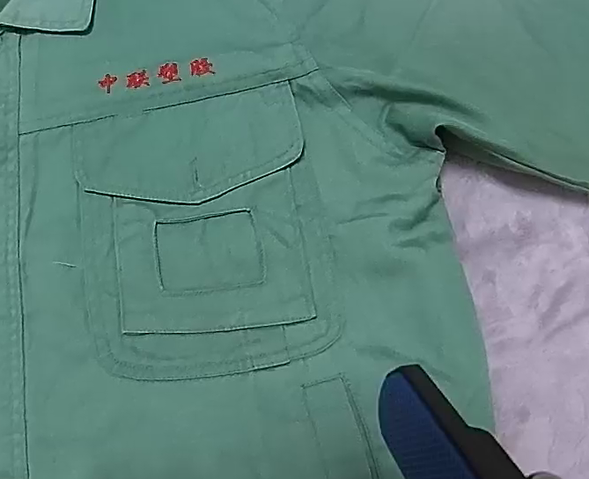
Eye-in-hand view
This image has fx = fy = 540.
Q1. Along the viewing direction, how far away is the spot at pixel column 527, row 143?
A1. 28.7 cm

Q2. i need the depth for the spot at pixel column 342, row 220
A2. 29.3 cm

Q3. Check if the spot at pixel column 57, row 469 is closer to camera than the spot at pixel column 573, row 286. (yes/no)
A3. Yes

